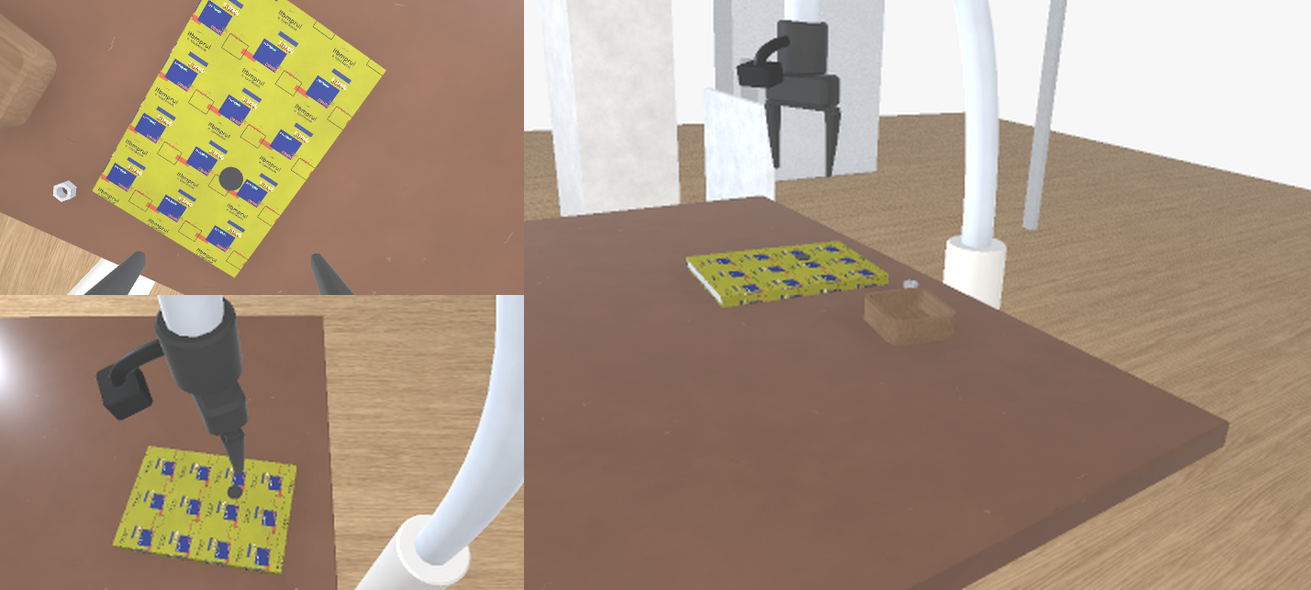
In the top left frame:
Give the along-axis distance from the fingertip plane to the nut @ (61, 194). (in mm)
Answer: 127 millimeters.
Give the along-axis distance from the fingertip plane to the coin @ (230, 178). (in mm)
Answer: 114 millimeters.
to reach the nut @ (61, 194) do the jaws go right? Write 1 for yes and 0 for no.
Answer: 0
